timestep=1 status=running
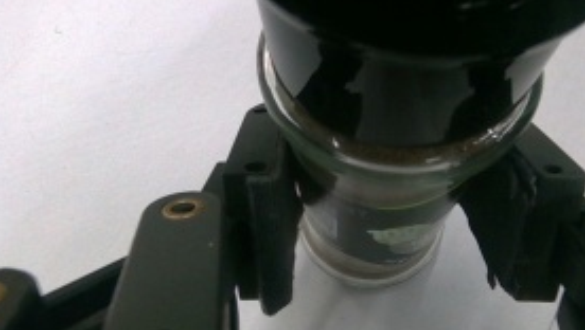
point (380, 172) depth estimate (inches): 2.4
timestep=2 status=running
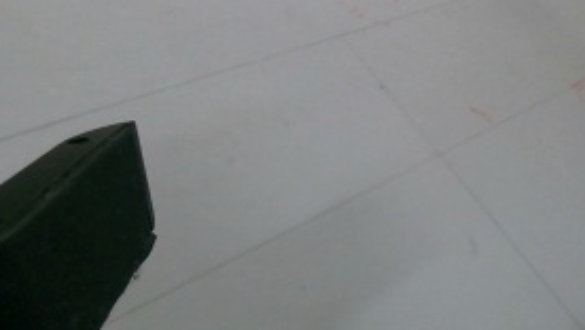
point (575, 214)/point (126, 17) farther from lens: point (126, 17)
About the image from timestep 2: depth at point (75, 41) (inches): 9.5
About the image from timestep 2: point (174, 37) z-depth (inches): 9.9
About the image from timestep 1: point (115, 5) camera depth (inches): 7.3
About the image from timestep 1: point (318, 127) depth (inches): 2.4
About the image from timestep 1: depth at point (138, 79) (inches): 6.7
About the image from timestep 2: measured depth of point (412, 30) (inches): 10.9
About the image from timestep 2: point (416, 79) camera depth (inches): 10.0
